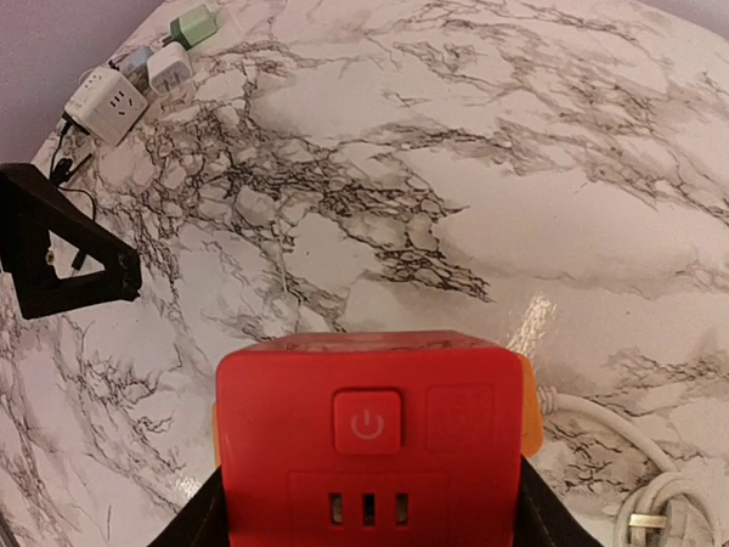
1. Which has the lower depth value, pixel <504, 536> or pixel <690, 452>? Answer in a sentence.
Between pixel <504, 536> and pixel <690, 452>, the one that comes first in depth is pixel <504, 536>.
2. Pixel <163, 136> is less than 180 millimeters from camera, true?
No.
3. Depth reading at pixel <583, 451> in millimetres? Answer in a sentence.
The distance between the lens and pixel <583, 451> is 178 millimeters.
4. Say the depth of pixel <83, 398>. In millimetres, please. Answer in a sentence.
The distance between the lens and pixel <83, 398> is 261 millimeters.
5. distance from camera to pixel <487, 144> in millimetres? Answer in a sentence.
From the lens, pixel <487, 144> is about 251 millimeters away.
